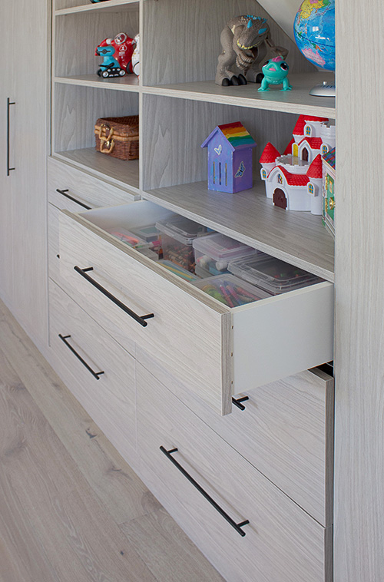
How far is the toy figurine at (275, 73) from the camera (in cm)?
128.7
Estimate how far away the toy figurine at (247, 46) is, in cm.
143.2
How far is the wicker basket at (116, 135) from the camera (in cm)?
207.8
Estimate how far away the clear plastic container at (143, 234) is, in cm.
141.0
